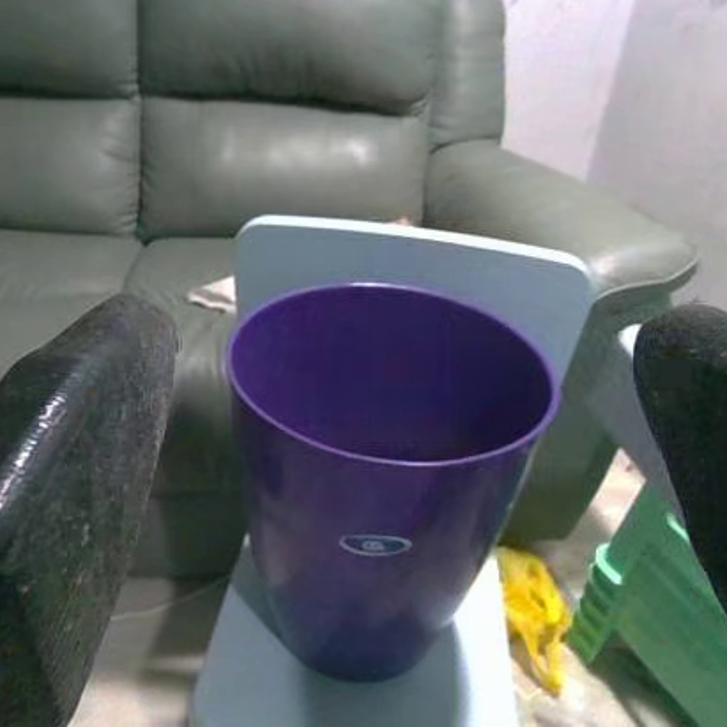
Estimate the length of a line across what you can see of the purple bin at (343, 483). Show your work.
True size ≈ 36.2 cm
Edges: (276, 630), (430, 294)
Apparent size = √((430 - 276)² + (630 - 294)²) = 370 px
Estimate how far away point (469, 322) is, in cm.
70.7
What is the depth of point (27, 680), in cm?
6.2
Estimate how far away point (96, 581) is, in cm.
7.3
